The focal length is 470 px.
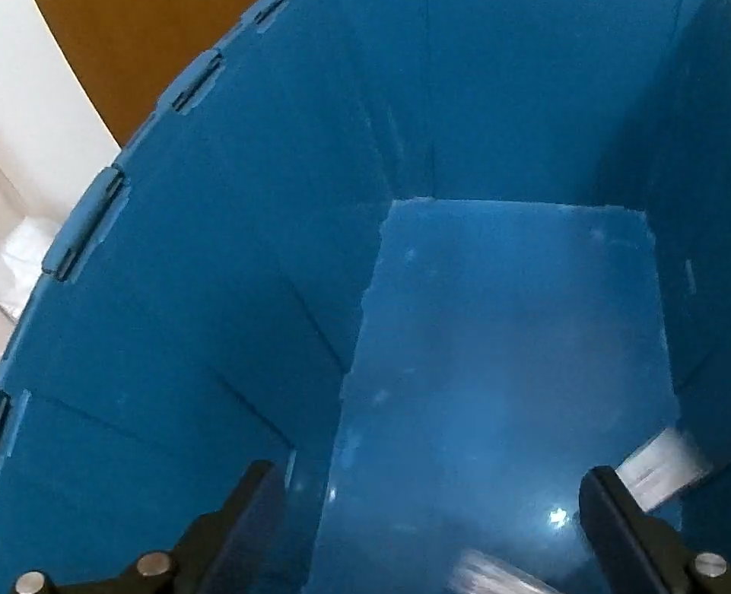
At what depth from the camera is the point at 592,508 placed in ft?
0.28

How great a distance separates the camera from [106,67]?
0.50 m

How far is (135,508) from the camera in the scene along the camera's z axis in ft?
0.65

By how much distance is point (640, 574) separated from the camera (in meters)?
0.06

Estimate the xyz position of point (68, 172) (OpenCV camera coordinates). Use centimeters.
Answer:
(-69.0, -30.0, 89.2)

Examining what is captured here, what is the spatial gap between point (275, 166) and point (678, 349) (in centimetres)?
38.3

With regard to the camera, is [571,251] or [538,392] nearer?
[538,392]

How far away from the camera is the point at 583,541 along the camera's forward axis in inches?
12.18

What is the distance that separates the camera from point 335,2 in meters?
0.38

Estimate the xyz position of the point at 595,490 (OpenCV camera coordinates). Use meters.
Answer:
(0.050, 0.042, 0.087)

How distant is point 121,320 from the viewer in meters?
0.20

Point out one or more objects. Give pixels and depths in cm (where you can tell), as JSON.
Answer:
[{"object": "clear floss-pick case", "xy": [510, 592]}, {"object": "white carton", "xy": [662, 474]}, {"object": "deep blue container", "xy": [186, 303], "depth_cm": 25.0}]

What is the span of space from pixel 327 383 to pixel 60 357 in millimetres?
265

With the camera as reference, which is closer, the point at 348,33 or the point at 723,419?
the point at 723,419

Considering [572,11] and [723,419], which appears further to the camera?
[572,11]

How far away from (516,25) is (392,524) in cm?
46.3

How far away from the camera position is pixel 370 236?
0.51 m

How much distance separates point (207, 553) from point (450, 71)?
46.0 cm
